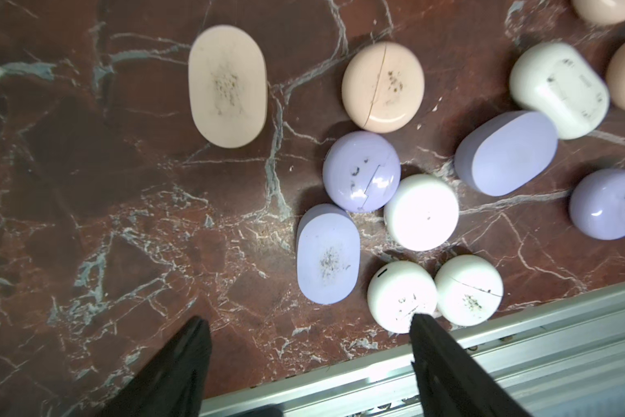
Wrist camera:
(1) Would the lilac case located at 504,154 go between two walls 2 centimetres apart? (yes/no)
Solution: no
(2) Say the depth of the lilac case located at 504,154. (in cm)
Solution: 17.1 centimetres
